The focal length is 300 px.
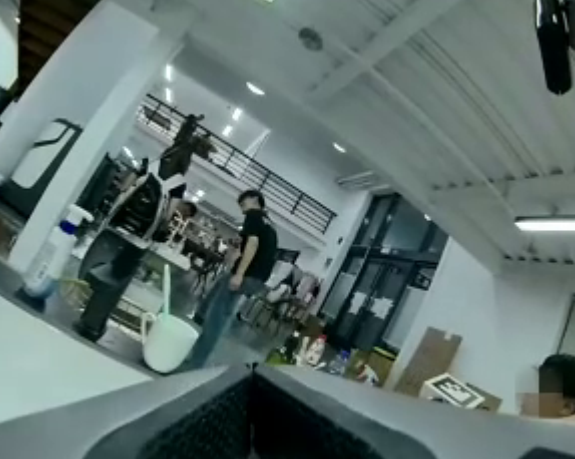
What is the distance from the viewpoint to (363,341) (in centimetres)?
536.4

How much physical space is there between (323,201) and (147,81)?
3.755 m

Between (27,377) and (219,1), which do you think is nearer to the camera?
(27,377)

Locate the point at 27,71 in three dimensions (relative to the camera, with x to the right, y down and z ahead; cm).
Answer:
(-364.5, -226.0, 302.0)

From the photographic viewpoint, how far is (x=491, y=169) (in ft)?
8.701

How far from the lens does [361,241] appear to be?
5.878 meters

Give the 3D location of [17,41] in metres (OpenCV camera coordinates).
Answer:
(-3.590, -2.566, 2.675)

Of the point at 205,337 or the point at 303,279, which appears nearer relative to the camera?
the point at 205,337

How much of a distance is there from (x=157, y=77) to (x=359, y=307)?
195.92 inches

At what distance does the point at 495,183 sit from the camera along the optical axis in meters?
2.778

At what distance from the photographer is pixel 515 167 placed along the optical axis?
243.8 cm

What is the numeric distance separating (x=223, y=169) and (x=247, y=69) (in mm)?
2553

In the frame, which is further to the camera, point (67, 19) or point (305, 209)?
point (305, 209)

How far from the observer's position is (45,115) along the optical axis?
226.4cm

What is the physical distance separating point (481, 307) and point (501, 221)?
1479mm

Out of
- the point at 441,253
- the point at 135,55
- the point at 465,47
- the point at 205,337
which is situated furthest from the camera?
the point at 441,253

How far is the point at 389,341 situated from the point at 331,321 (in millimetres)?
1122

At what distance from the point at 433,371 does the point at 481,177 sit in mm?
2926

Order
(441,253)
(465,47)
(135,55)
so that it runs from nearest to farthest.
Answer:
1. (465,47)
2. (135,55)
3. (441,253)

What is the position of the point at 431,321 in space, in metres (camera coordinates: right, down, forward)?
(2.290, 1.454, 4.568)

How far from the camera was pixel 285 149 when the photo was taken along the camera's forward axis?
5.217 m

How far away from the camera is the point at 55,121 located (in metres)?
2.352

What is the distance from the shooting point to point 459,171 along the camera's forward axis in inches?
117.76
